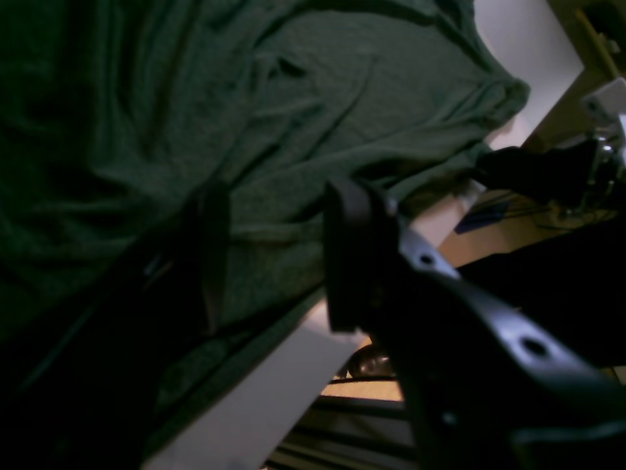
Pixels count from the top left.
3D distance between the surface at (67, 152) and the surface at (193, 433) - 14.8 centimeters
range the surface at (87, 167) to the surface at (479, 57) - 52.6 centimeters
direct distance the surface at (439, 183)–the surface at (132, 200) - 26.6 centimeters
